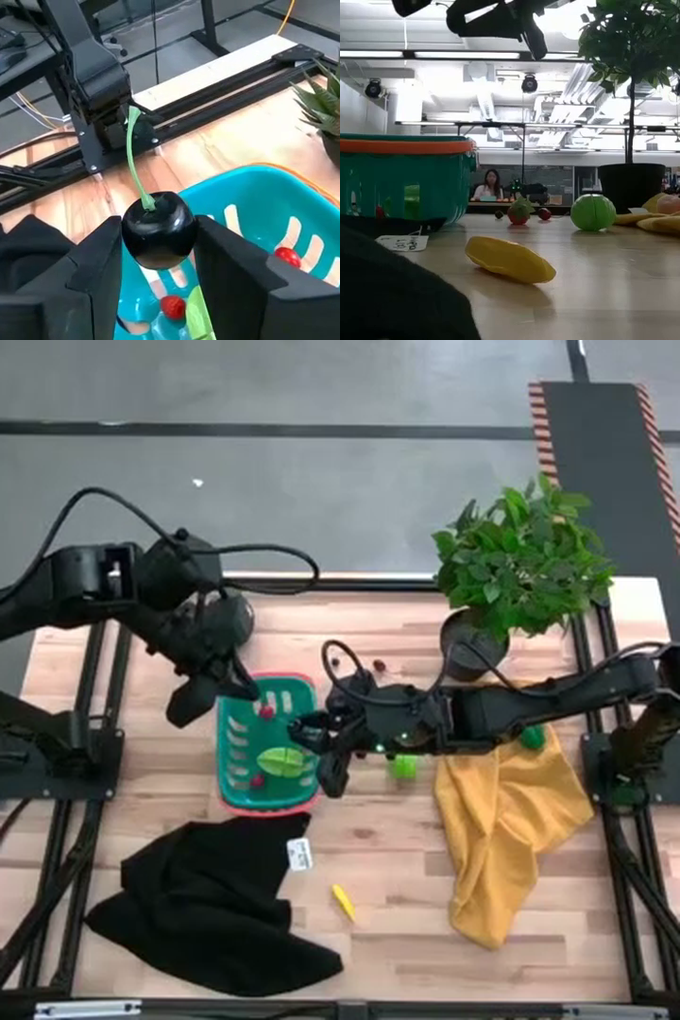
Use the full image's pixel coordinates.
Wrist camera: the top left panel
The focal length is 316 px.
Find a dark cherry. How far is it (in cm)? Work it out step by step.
Location: (157, 230)
Opposite edges: (130, 255), (188, 205)
Apparent size = sqrt((188 - 130)^2 + (255 - 205)^2) = 77 px
Real size: about 2.4 cm
Depth = focal length * real size / apparent size = 316 * 2.4 / 77 = 9.8 cm
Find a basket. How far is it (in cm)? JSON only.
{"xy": [320, 209], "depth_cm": 27.3}
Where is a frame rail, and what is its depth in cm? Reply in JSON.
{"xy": [211, 98], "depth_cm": 56.6}
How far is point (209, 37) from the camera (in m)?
2.667
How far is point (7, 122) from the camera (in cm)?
275.7
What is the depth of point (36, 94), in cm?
299.2
